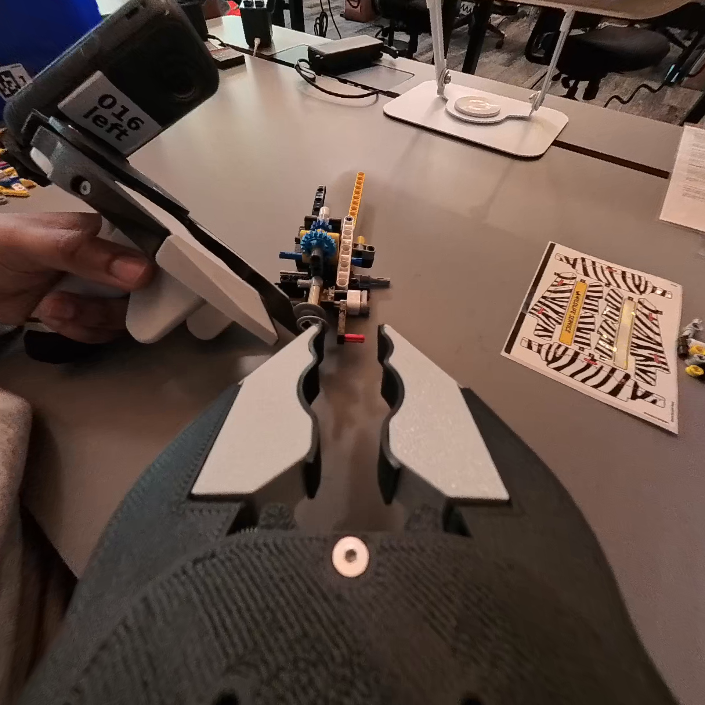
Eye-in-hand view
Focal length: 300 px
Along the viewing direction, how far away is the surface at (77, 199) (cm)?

29 centimetres.

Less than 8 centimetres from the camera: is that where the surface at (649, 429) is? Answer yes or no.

No.

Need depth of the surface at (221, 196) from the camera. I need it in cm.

30 centimetres.

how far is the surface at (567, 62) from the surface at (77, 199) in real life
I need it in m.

2.38 metres.

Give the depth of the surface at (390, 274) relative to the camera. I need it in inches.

10 inches.

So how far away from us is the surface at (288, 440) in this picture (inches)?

3 inches.

